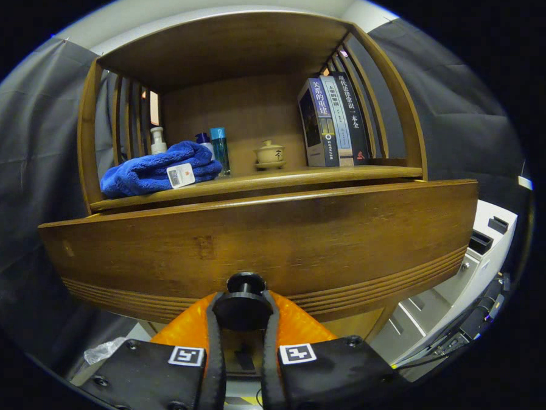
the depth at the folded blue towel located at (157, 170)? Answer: roughly 10.3 inches
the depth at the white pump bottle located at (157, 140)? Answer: roughly 18.5 inches
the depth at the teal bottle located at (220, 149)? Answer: roughly 19.7 inches
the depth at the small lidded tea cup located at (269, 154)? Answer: roughly 20.1 inches
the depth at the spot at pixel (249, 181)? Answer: roughly 10.4 inches
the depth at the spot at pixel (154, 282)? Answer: roughly 5.6 inches
